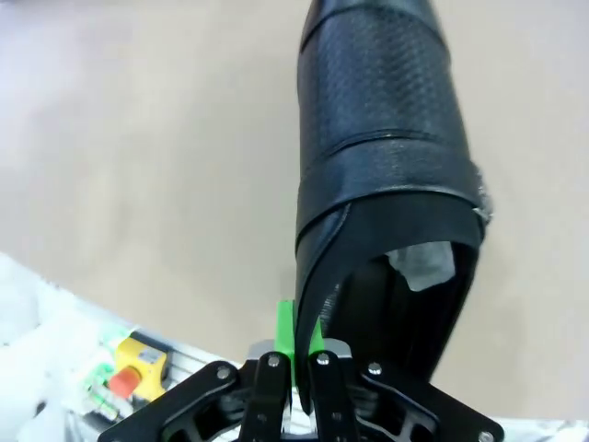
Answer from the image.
The point at (x=522, y=268) is how far from the camera in millimetres? Number only.
228
The shoe at (x=386, y=139) is how far from the camera in millimetres? Number only.
102
The point at (x=208, y=390) is how far from the camera in millimetres? Number only.
88
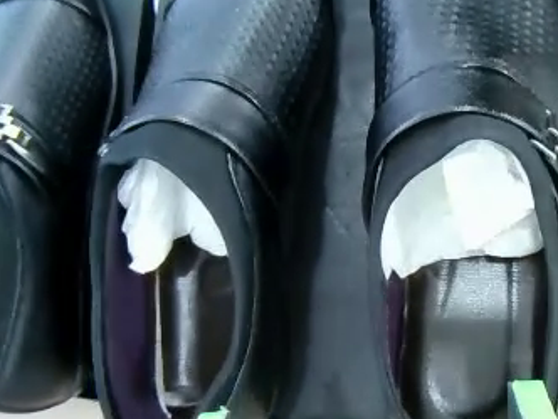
The stand at (x=347, y=256) is how far from the camera in millimetres? Number only.
281
The point at (x=432, y=128) is how far from the camera in millimetres? Number only.
175
The point at (x=247, y=201) is how far from the camera in millimetres? Number only.
207
